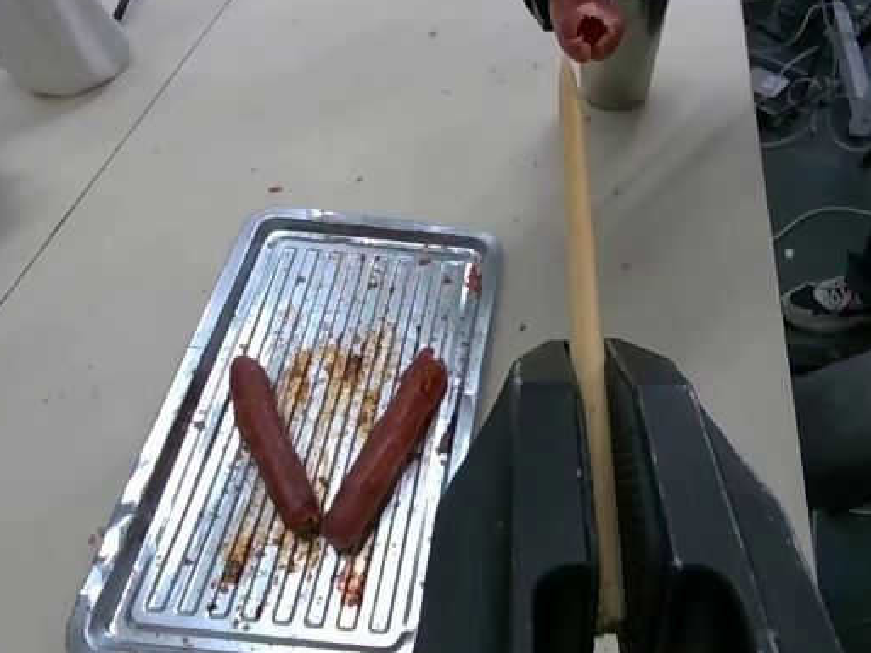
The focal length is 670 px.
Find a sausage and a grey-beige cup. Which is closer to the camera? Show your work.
Sausage: pixel (369, 485), depth ≈ 26.2 cm
Grey-beige cup: pixel (613, 83), depth ≈ 41.9 cm
Depths: 26.2 < 41.9
Closer: sausage
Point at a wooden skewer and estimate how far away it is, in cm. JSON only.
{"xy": [588, 341], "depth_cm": 9.3}
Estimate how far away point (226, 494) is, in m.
0.272
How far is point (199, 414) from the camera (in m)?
0.296
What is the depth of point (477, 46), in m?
0.481
